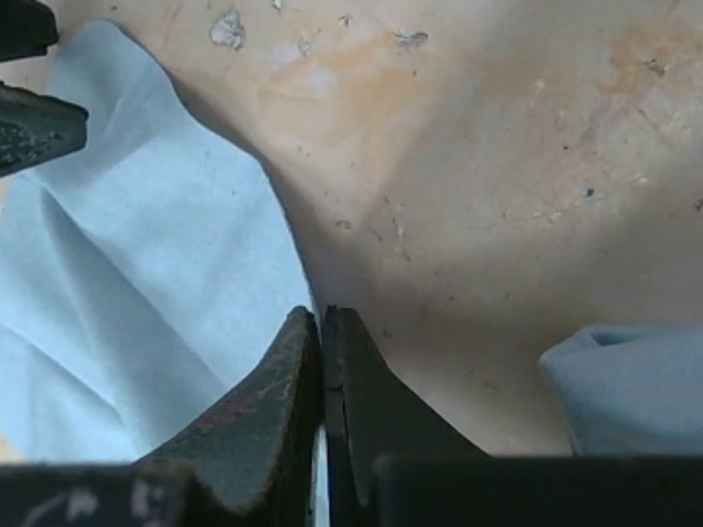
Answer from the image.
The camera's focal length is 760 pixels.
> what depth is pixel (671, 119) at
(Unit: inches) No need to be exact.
Somewhere near 4 in.
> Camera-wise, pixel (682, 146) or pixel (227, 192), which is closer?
The nearer one is pixel (682, 146).
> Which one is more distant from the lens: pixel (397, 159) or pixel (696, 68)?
The farther one is pixel (397, 159).
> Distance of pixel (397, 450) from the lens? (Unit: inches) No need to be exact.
It's 3 in away.
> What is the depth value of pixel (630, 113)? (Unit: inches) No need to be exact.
5 in.
